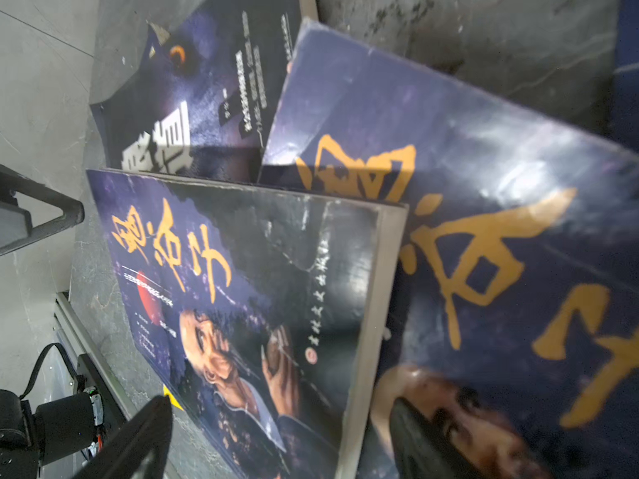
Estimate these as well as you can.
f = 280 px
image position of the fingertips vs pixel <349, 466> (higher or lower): higher
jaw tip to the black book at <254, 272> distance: 4.7 cm
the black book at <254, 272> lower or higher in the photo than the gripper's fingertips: higher
